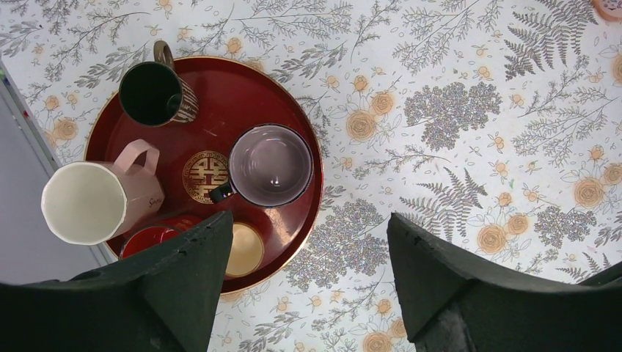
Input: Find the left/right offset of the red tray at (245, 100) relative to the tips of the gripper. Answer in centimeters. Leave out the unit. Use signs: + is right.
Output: -9
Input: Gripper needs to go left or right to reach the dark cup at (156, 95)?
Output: left
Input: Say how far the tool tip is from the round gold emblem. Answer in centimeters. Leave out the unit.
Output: 30
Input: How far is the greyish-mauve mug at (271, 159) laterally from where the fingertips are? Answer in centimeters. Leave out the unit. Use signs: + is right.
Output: -5
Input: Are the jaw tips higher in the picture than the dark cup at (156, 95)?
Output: No
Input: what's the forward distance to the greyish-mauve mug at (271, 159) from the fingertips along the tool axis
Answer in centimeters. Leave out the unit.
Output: 19
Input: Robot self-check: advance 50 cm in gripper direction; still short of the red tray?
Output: No
